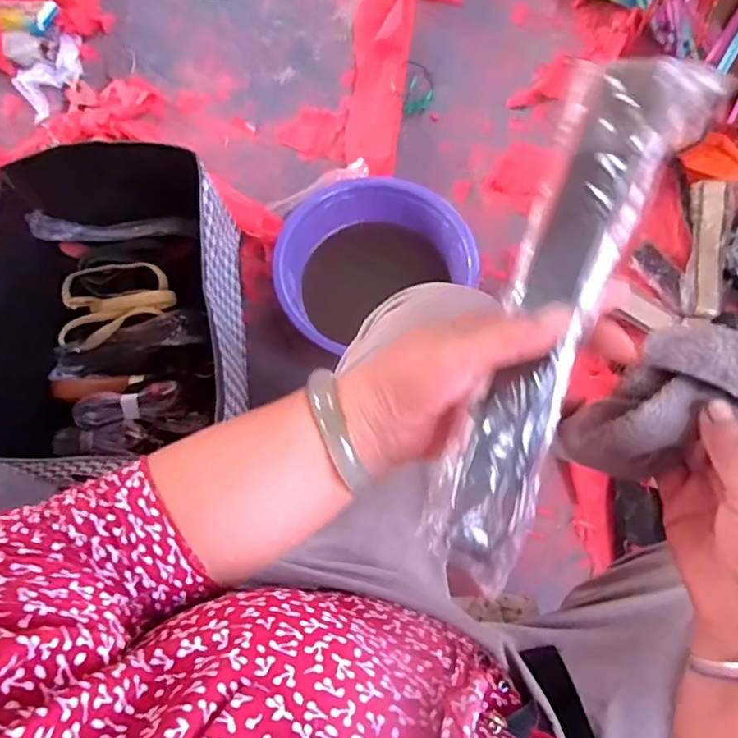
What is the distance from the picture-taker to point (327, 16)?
1.233 meters

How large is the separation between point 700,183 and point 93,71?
3.779 ft

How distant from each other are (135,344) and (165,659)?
0.717 metres

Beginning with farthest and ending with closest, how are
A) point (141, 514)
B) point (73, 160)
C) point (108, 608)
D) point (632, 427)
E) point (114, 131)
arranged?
point (114, 131), point (73, 160), point (632, 427), point (141, 514), point (108, 608)

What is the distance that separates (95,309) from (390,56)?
2.345ft

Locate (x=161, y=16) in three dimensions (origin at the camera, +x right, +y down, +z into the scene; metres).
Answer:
(-0.409, -0.690, 1.248)

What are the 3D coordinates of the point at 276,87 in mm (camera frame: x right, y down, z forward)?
(-171, -521, 1163)

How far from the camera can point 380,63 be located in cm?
116.3

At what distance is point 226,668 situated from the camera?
0.233 meters

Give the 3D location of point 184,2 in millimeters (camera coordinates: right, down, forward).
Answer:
(-368, -729, 1267)

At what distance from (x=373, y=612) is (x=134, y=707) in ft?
0.518

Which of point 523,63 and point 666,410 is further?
point 523,63

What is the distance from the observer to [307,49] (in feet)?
3.930

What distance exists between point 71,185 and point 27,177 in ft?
0.208

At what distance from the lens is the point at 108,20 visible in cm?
123.0

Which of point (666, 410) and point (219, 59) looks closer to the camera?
point (666, 410)

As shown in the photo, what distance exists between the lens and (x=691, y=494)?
0.318 meters

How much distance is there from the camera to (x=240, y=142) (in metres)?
1.108

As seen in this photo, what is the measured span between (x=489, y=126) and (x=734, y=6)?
0.437 metres

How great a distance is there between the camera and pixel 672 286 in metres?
0.983

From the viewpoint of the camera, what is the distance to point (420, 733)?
0.789 ft

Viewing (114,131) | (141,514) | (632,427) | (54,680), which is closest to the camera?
(54,680)

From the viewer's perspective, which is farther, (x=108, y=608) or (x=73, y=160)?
(x=73, y=160)
